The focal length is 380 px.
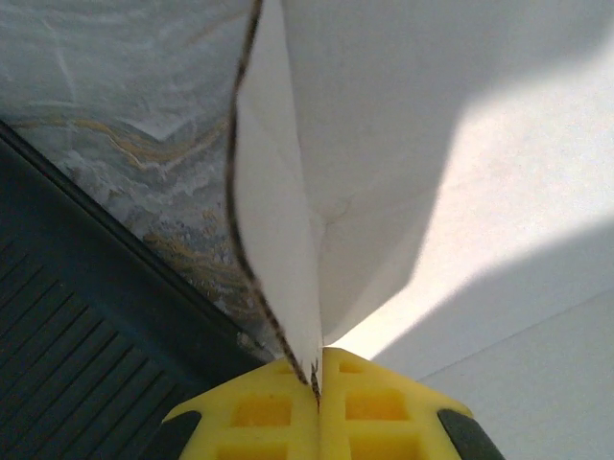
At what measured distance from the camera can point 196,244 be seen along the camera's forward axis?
16.3 centimetres

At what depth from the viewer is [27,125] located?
0.16m

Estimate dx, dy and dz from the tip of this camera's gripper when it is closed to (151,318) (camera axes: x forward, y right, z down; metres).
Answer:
(0.003, -0.042, -0.013)

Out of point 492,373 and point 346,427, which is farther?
point 492,373

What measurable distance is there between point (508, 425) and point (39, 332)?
177 mm

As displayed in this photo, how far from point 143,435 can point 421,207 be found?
0.14m

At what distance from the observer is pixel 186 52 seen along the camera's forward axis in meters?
0.17

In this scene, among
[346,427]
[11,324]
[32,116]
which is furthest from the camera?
[32,116]

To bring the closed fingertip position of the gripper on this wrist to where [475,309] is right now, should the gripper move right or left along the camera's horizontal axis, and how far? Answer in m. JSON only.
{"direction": "right", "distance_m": 0.073}

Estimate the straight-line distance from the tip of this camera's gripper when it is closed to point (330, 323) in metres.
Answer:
0.07

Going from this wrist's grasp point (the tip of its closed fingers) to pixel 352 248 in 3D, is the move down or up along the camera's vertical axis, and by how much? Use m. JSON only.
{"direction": "up", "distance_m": 0.027}

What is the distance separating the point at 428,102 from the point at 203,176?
10.9 centimetres

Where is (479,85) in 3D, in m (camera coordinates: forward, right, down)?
(0.175, 0.079, -0.068)

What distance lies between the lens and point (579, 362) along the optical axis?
17.0 centimetres

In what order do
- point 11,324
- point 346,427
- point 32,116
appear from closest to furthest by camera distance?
point 346,427 → point 11,324 → point 32,116

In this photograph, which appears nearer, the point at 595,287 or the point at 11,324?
the point at 11,324

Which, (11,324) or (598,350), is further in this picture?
(598,350)

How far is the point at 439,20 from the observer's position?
0.17 m

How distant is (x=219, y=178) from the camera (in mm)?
168

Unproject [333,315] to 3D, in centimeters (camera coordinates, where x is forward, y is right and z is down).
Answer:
(16.1, 0.9, 3.6)

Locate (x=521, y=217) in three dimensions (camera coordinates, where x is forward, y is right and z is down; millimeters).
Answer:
(177, 99, -6)

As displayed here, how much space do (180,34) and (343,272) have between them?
0.443 ft

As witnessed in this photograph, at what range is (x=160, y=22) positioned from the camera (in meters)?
0.18

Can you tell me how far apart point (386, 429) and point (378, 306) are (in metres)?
0.11

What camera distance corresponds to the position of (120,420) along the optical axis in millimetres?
90

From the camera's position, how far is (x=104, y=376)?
3.58 inches

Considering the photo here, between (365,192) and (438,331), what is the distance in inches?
2.77
